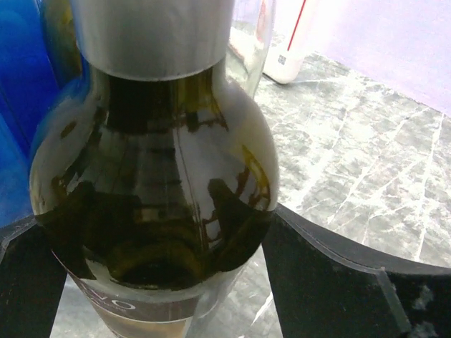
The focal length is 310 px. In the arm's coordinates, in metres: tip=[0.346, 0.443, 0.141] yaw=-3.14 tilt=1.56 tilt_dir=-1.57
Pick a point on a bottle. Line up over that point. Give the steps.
Bottle: pixel (154, 170)
Going straight down, the gripper lands at: (169, 289)
Offset right in the image ≈ -0.001 m
Offset up in the image ≈ -0.036 m, ignoring height (the point only appears above the landing spot because of the viewpoint)
Image right, in the arm's axes = (cos(yaw), sin(yaw)) = (cos(-3.14), sin(-3.14)) = (-1.000, -0.002)
Image up, in the arm's axes = (-sin(yaw), cos(yaw)) = (0.002, -1.000)
Move = offset right * image right + offset up * image up = -0.001 * (-1.000, -0.002) + (-0.036) * (0.002, -1.000) = (0.001, 0.036) m
New position = tip + move = (0.346, 0.443) + (0.001, 0.036) = (0.347, 0.479) m
Distance to move = sqrt(0.001^2 + 0.036^2) = 0.036 m
Lined up already (within 0.02 m)? 0.036 >= 0.02, so no
